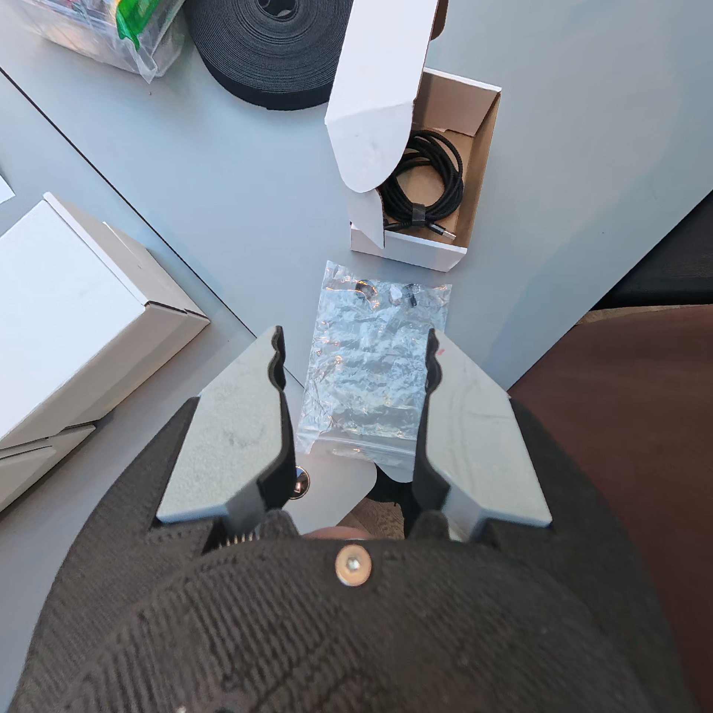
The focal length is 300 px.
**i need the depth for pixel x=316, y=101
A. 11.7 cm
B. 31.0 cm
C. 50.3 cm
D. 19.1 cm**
B

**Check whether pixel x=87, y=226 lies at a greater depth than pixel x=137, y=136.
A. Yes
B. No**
B

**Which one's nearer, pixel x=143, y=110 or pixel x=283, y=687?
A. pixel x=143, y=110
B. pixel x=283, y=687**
B

